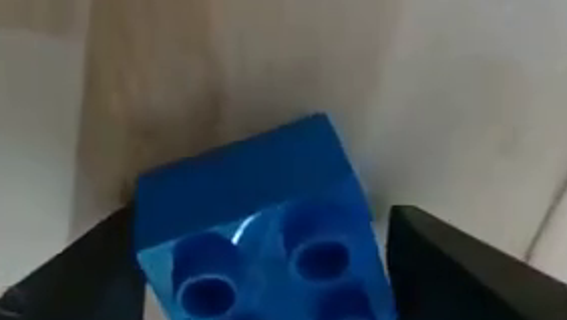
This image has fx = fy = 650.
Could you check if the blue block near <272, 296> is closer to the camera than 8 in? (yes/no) yes
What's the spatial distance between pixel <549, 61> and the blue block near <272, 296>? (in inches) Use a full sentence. Pixel <549, 61> and the blue block near <272, 296> sit about 2.2 in from each other.
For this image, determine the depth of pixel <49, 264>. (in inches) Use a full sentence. Pixel <49, 264> has a depth from the camera of 3.1 in.
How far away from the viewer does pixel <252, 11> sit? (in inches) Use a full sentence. Pixel <252, 11> lies at roughly 3.6 in from the camera.
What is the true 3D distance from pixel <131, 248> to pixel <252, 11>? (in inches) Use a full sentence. distance from pixel <131, 248> to pixel <252, 11> is roughly 1.5 in
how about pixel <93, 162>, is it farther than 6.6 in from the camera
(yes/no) no
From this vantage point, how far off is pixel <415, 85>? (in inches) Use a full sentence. Relative to the camera, pixel <415, 85> sits at a depth of 4.0 in.
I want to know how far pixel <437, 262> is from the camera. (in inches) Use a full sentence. The z-distance from the camera to pixel <437, 262> is 3.6 in.
